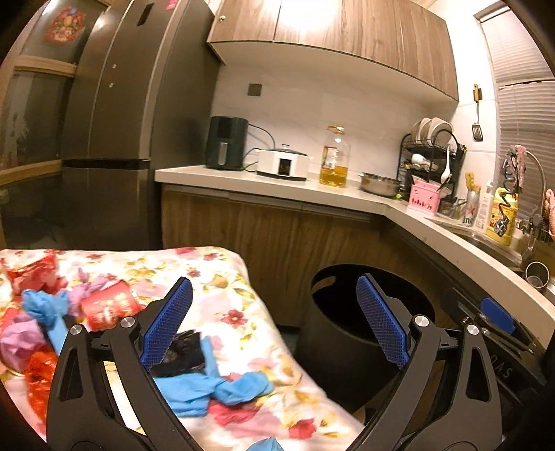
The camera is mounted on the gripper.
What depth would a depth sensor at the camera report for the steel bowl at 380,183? about 1.077m
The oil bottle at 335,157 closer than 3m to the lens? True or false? true
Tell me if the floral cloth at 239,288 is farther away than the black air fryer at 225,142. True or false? false
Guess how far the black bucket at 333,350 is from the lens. about 0.226m
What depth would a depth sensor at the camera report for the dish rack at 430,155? about 0.928m
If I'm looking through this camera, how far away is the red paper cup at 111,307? about 0.194m
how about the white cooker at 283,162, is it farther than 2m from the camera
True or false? false
